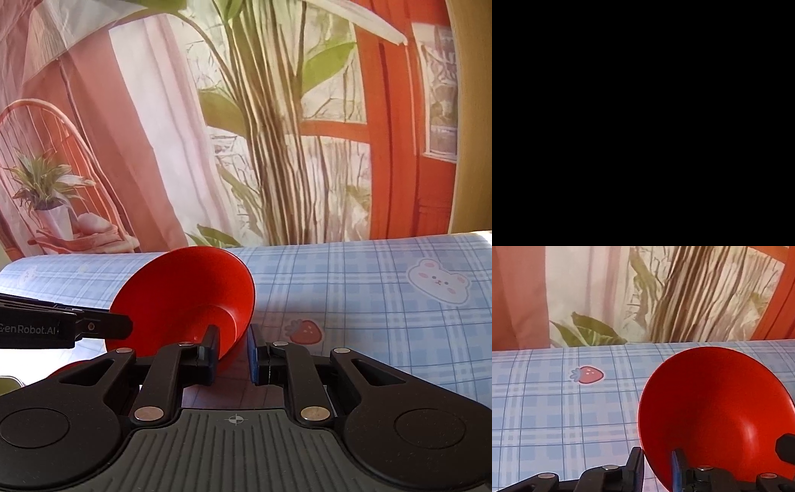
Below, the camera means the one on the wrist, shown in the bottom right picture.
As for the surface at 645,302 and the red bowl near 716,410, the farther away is the surface at 645,302.
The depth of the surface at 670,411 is 8 inches.
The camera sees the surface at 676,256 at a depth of 12 inches.
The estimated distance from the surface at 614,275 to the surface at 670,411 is 7 inches.
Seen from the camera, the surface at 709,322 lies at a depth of 15 inches.
